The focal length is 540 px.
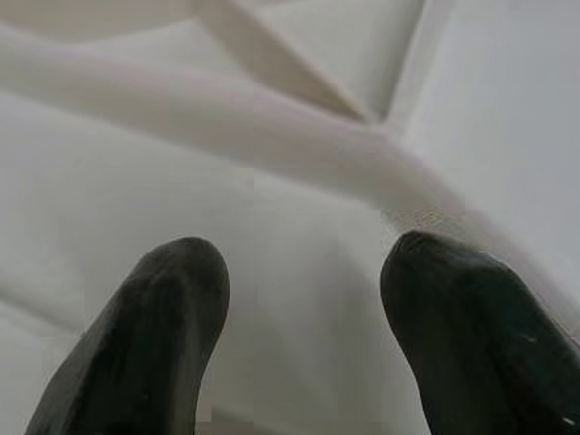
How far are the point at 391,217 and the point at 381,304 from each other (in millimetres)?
22

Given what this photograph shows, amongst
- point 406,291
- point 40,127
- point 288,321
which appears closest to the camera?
point 406,291

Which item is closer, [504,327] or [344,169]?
[504,327]

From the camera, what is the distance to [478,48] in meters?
0.140

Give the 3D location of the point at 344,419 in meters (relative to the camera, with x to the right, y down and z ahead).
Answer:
(0.010, 0.037, 0.097)

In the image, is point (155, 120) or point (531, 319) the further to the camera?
point (155, 120)

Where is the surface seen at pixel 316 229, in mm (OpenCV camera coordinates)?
(6, 3, 124)

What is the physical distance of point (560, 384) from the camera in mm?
59

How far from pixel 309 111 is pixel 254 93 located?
0.014m

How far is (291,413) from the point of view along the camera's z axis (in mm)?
99

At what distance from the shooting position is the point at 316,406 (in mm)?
100

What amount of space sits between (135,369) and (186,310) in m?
0.014

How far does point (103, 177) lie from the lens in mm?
137

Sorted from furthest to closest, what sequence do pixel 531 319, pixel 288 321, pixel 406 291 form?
pixel 288 321 > pixel 406 291 > pixel 531 319

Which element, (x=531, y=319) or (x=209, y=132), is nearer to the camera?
(x=531, y=319)

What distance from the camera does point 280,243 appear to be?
0.123m

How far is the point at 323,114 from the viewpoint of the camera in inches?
5.02

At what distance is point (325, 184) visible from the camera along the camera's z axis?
127 millimetres

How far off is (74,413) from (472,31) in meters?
0.132

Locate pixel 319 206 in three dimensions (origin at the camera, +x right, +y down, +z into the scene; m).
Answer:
(0.007, -0.002, 0.126)

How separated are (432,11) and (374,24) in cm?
1.5

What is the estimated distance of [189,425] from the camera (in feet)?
0.245
